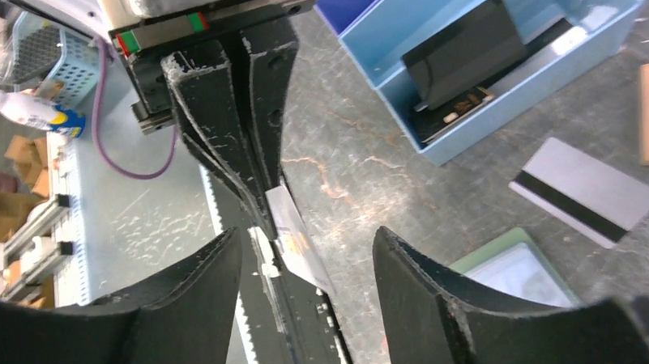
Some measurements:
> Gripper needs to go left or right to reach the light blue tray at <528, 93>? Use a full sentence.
For alignment with the light blue tray at <528, 93>, the direction of travel is right.
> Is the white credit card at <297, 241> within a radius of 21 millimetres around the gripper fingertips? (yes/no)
No.
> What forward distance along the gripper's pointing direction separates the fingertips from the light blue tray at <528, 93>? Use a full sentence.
Depth-wise, along the approach, the light blue tray at <528, 93> lies in front of the fingers by 151 millimetres.
